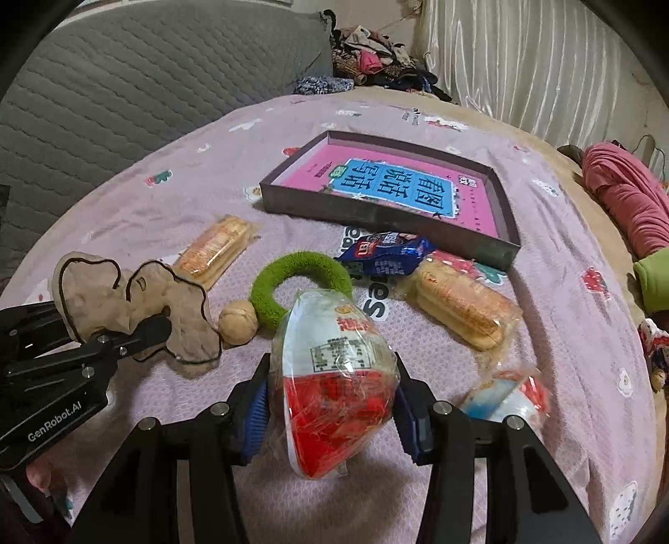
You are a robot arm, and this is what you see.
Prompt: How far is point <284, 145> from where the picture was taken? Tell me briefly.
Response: I'd estimate 415 millimeters.

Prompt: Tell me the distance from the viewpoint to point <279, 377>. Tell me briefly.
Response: Its depth is about 83 millimeters.

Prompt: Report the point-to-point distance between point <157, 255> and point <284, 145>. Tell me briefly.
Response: roughly 317 millimeters

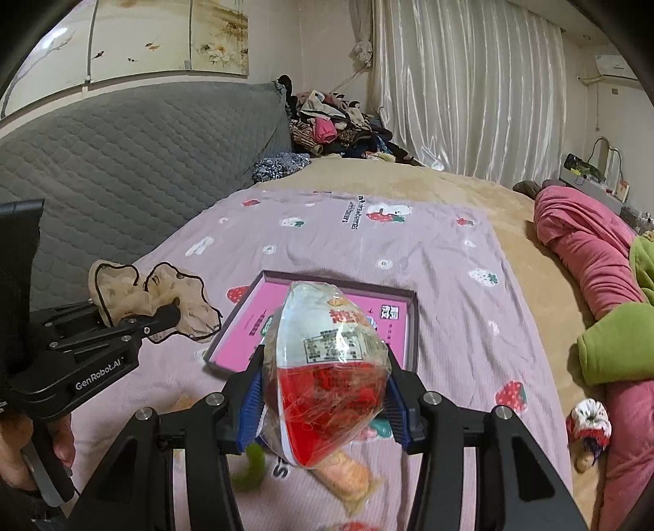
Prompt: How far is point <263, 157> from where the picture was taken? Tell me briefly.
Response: I'd estimate 1248 millimeters.

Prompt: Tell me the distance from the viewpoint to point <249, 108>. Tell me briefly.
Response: Its depth is about 1088 millimeters.

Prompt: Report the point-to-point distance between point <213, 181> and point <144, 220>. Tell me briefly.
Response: roughly 385 millimeters

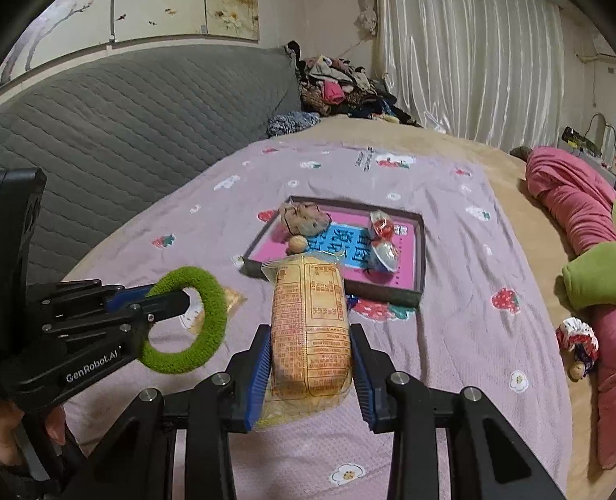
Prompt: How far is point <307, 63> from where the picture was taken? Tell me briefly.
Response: I'd estimate 1712 millimeters.

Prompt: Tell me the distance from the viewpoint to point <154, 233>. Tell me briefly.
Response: Its depth is about 522 millimeters.

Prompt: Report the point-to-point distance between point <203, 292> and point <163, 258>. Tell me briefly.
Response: roughly 382 millimeters

